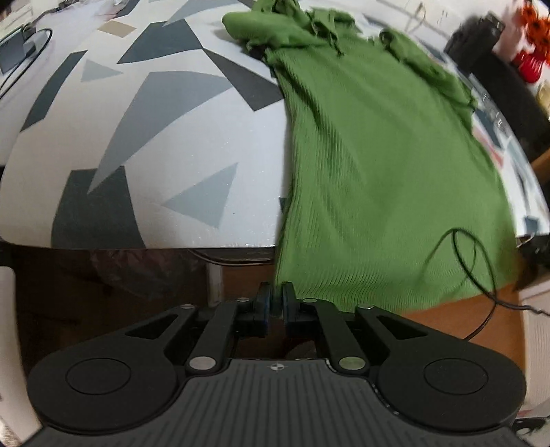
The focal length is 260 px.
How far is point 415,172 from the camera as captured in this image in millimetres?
224

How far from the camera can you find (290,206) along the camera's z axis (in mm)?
176

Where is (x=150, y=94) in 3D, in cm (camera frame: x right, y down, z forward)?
(-12.7, -13.3, 20.7)

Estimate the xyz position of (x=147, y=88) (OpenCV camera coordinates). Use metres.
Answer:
(-0.133, -0.143, 0.210)

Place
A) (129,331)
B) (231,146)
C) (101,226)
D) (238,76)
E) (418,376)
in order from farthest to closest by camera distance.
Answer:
(238,76) > (231,146) > (101,226) > (129,331) > (418,376)

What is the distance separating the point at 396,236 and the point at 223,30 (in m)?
0.34

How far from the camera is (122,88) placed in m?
0.20

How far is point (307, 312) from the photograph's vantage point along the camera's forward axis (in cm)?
10.0

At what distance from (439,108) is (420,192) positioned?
206mm

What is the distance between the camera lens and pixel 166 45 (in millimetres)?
249

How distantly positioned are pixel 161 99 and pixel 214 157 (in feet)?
0.30

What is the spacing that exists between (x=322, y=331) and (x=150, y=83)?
27.3 cm

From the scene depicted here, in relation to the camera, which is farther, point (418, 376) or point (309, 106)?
point (309, 106)

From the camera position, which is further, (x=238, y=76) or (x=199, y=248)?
(x=238, y=76)

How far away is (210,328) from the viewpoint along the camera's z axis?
0.253 feet

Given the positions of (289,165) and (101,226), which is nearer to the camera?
(101,226)

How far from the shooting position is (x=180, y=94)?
21.2cm

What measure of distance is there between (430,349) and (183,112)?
9.41 inches

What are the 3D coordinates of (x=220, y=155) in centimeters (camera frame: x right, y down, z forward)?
(-4.5, -5.7, 19.4)

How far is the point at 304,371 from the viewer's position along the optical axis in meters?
0.06

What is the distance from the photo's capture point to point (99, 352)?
5.5 cm

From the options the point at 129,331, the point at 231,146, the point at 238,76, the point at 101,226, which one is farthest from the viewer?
the point at 238,76

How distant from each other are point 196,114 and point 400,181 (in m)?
0.19
